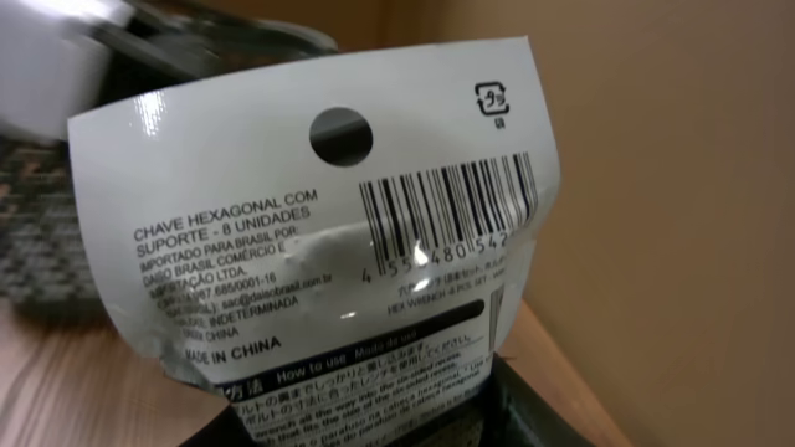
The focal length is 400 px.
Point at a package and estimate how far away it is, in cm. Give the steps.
Location: (316, 194)
Edges: (100, 292), (541, 221)
Size in pixels = √((541 − 100)² + (292 − 221)²) = 447 px
Actual size ≈ 7.6 cm
Depth = focal length × actual size / size in pixels = 400 × 7.6 / 447 = 6.8 cm
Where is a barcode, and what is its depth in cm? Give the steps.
Location: (440, 206)
Edges: (443, 168), (459, 242)
Size in pixels = √((459 − 443)² + (242 − 168)²) = 76 px
Actual size ≈ 1.3 cm
Depth = focal length × actual size / size in pixels = 400 × 1.3 / 76 = 6.8 cm
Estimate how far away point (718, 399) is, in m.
0.399
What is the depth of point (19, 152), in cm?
30.9
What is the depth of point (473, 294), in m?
0.072
